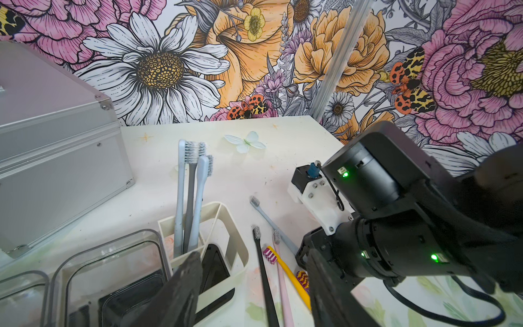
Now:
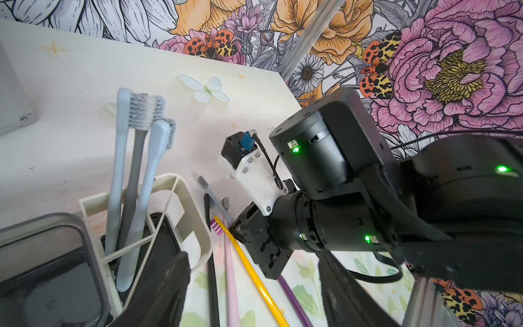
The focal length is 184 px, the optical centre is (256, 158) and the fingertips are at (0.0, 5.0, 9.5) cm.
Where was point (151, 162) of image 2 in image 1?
[199, 185]
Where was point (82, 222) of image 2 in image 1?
[159, 236]
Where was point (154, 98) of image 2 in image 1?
[198, 143]
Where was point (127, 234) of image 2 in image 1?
[187, 249]
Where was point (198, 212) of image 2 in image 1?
[240, 235]
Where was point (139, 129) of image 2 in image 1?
[190, 163]
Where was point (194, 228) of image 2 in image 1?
[237, 249]
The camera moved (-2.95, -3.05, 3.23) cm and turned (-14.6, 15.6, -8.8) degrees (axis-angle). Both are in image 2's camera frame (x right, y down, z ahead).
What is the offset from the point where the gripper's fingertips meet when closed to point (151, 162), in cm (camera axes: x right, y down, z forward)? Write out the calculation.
Same point in image 1: (199, 185)
Lens distortion: small
Corrected for the turn = (199, 185) rotated by (14.6, -15.6, 8.8) degrees = (137, 124)
Parallax in y = 124 - 162 = -38 px
Pixels from centre = 124 - 158 = -34 px
Depth = (focal length · move down - pixels from centre · move ahead) / parallax = (184 · (-3.05) - (-34) · 3.23) / (-38) = (-561.2 - (-109.82)) / (-38) = -451.38 / (-38) = 11.9 cm
Right of the camera = (x - centre x) · depth / focal length = (151 - 256) · 11.9 / 184 = -6.8 cm
Down from the camera = (y - centre y) · depth / focal length = (162 - 158) · 11.9 / 184 = 0.3 cm
From the fingertips = (right, down, depth) - fingertips = (-6.8, 0.3, 11.9) - (0.0, 5.0, 9.5) = (-6.8, -4.7, 2.4) cm
Would the fingertips close on that exact spot? no
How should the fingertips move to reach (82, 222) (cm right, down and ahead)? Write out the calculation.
Same point in image 1: (159, 236)
Lens distortion: small
Corrected for the turn = (159, 236) rotated by (14.6, -15.6, 8.8) degrees = (83, 174)
Parallax in y = 174 - 222 = -48 px
Pixels from centre = 174 - 158 = 16 px
Depth = (focal length · move down - pixels from centre · move ahead) / parallax = (184 · (-3.05) - 16 · 3.23) / (-48) = (-561.2 - 51.68) / (-48) = -612.88 / (-48) = 12.8 cm
Right of the camera ≈ -12.1 cm
Down from the camera ≈ 4.2 cm
From the fingertips = (right, down, depth) - fingertips = (-12.1, 4.2, 12.8) - (0.0, 5.0, 9.5) = (-12.1, -0.8, 3.3) cm
Would the fingertips close on that exact spot? no
